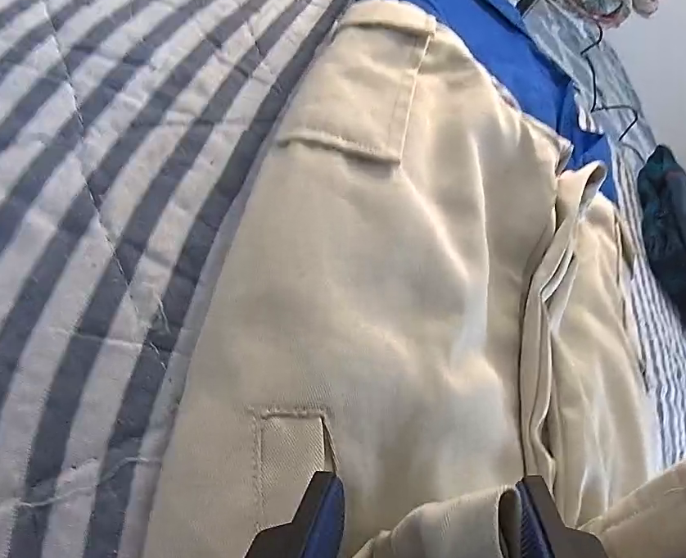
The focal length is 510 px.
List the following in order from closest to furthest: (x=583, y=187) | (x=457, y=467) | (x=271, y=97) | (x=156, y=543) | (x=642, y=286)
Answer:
(x=156, y=543) → (x=457, y=467) → (x=271, y=97) → (x=583, y=187) → (x=642, y=286)

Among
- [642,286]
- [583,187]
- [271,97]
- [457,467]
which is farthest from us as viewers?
[642,286]

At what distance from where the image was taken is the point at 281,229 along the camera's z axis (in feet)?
0.559

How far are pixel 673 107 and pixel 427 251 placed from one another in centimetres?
198.1

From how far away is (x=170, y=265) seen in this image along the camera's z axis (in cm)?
16.6

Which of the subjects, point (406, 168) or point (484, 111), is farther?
point (484, 111)

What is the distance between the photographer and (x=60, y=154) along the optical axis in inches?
6.19

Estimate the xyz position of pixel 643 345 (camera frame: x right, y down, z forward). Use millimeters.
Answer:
(257, 51, 377)

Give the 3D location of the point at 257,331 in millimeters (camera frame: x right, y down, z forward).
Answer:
(-26, 15, 149)

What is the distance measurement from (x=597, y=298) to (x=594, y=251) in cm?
5.1

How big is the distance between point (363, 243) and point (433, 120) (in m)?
0.096

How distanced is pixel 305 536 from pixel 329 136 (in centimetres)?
15.6

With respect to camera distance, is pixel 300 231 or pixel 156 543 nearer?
pixel 156 543

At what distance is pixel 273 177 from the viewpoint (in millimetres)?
185

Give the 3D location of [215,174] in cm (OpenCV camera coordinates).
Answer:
(-5.1, -4.2, 19.5)

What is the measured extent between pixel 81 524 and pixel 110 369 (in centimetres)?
4.6

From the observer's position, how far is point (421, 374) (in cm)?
16.4

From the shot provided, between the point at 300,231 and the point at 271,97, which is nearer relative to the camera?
the point at 300,231

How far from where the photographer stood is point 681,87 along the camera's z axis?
1509 millimetres

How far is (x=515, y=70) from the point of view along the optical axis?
442 millimetres

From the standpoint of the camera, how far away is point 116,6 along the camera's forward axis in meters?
0.200

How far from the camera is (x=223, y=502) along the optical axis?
12.1 centimetres

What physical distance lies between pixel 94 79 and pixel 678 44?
192.1cm
